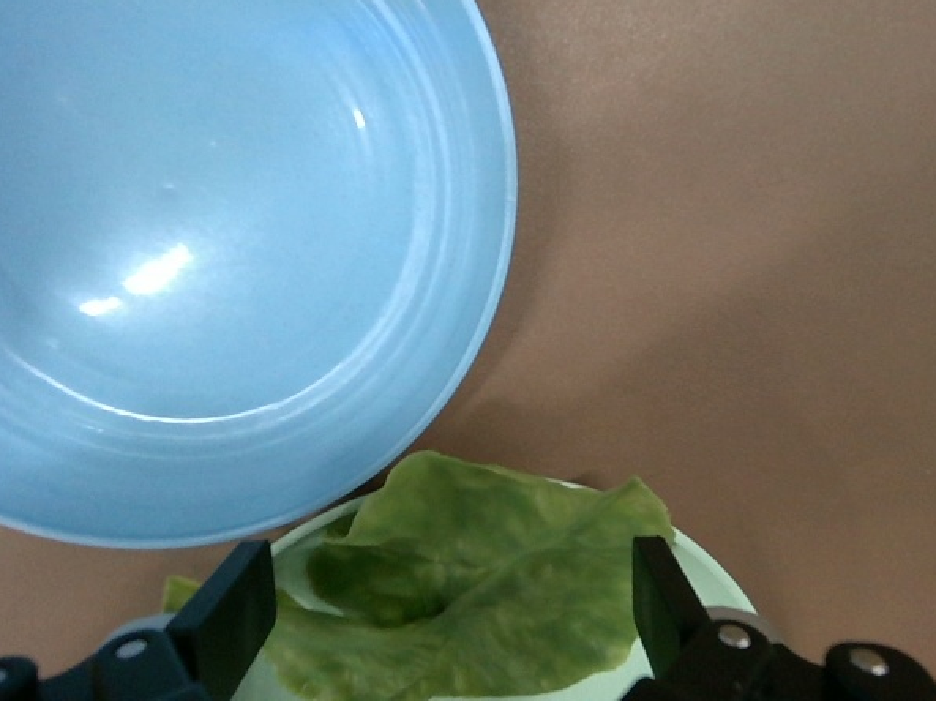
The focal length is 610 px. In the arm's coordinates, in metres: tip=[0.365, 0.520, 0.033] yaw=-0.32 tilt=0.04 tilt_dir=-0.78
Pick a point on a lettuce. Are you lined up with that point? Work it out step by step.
Lettuce: at (474, 575)
Where the gripper would land: (454, 535)
Error right in the picture ~ 0.006 m
Error up in the picture ~ -0.017 m
Picture right, in the arm's axes = (cos(yaw), sin(yaw)) = (cos(-0.32), sin(-0.32)) = (0.949, -0.315)
Picture up, in the arm's axes = (-sin(yaw), cos(yaw)) = (0.315, 0.949)
Move = error right * picture right + error up * picture up = 0.006 * (0.949, -0.315) + (-0.017) * (0.315, 0.949) = (0.000, -0.018) m
Target = tip + move = (0.365, 0.520) + (0.000, -0.018) = (0.365, 0.502) m
Distance to move = sqrt(0.000**2 + (-0.018)**2) = 0.018 m
Lined up (within 0.02 m)? 0.018 < 0.02, so yes
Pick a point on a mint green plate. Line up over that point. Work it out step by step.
Mint green plate: at (709, 578)
Where the gripper would land: (454, 535)
Error right in the picture ~ 0.075 m
Error up in the picture ~ -0.019 m
Picture right, in the arm's axes = (cos(yaw), sin(yaw)) = (cos(-0.32), sin(-0.32)) = (0.949, -0.315)
Picture up, in the arm's axes = (-sin(yaw), cos(yaw)) = (0.315, 0.949)
Move = error right * picture right + error up * picture up = 0.075 * (0.949, -0.315) + (-0.019) * (0.315, 0.949) = (0.065, -0.042) m
Target = tip + move = (0.365, 0.520) + (0.065, -0.042) = (0.430, 0.478) m
Distance to move = sqrt(0.065**2 + (-0.042)**2) = 0.077 m
Lined up already (within 0.02 m)? 0.077 >= 0.02, so no
